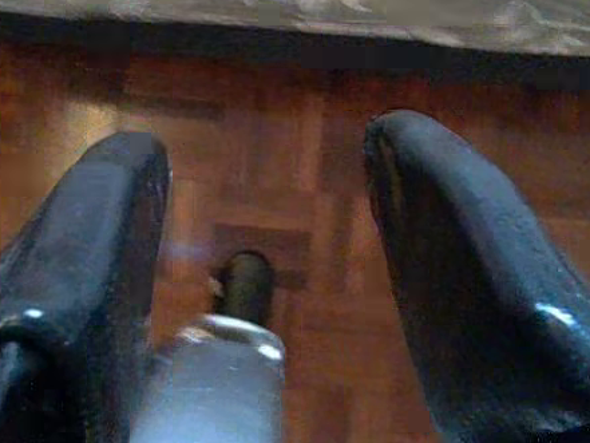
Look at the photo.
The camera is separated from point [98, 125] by 26.3 inches.
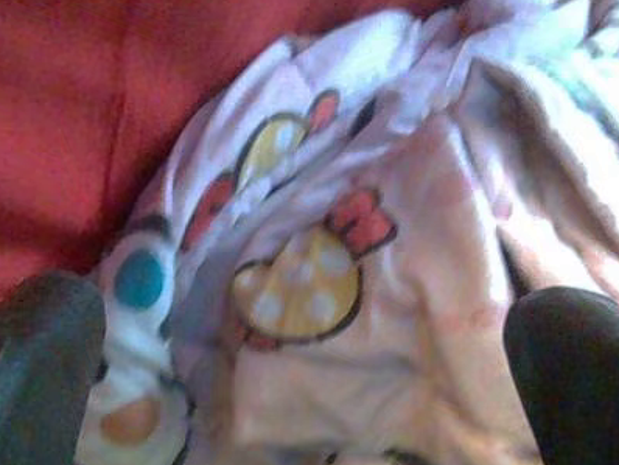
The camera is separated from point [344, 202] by 12.0 inches.
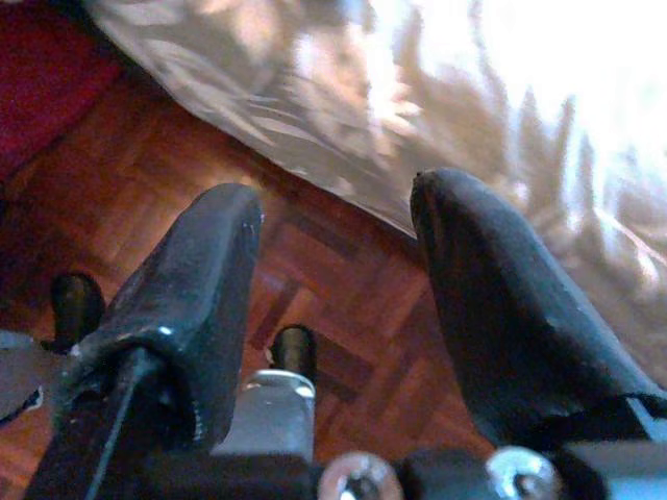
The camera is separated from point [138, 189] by 25.8 inches.
